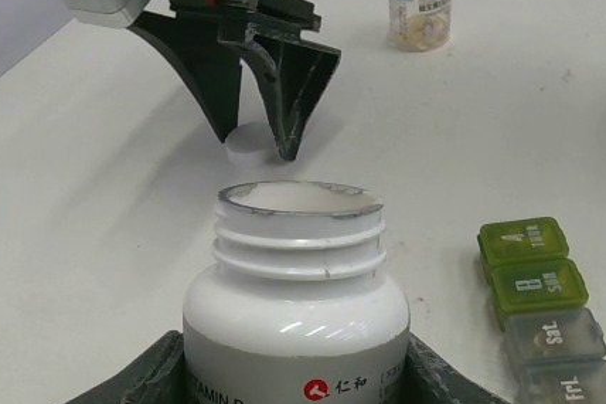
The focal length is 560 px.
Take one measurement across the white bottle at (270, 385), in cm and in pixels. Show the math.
True span ~ 4.4 cm
Opposite edges: (189, 385), (397, 385)
Apparent span = 397 - 189 = 208 px
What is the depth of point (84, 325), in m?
0.33
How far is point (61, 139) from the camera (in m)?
0.47
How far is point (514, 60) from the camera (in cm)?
43.3
